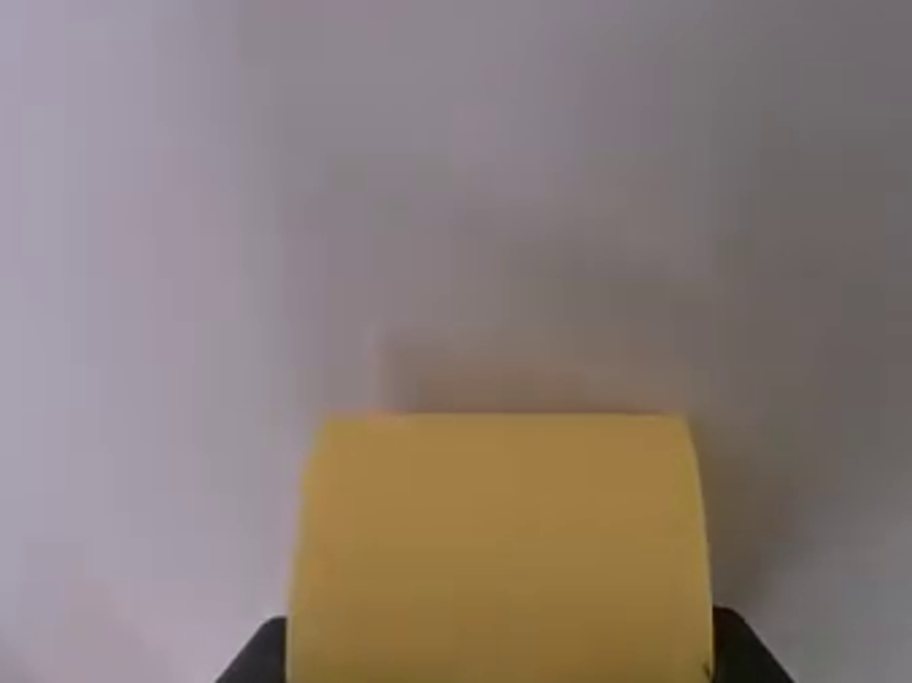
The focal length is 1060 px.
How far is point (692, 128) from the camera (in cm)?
7.9
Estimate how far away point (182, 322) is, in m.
0.104
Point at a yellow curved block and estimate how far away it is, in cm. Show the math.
Position in the image: (500, 635)
Edges: (290, 670), (710, 670)
Apparent span = 710 - 290 = 420 px
True span: about 3.1 cm
Distance from the camera = focal length * true span / apparent span = 1060 * 3.1 / 420 = 7.8 cm
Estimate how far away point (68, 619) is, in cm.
13.1
